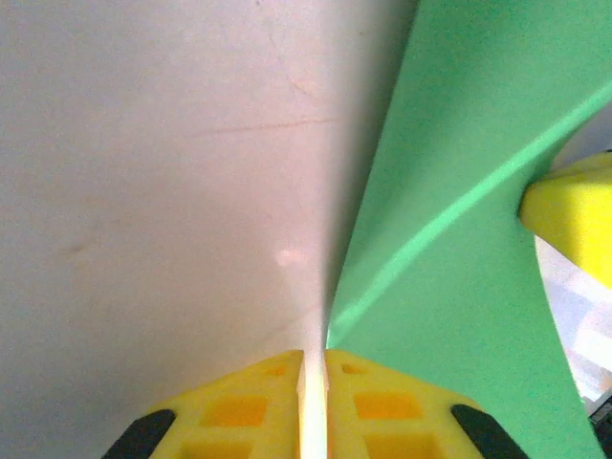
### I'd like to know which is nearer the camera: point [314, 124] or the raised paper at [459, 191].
Point [314, 124].

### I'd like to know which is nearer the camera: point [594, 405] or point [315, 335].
Point [315, 335].

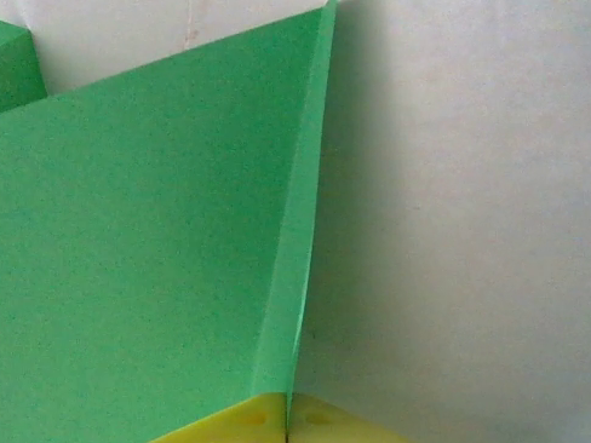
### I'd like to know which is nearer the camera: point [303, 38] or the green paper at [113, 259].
Point [303, 38].

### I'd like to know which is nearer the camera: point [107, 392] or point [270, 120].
Point [270, 120].

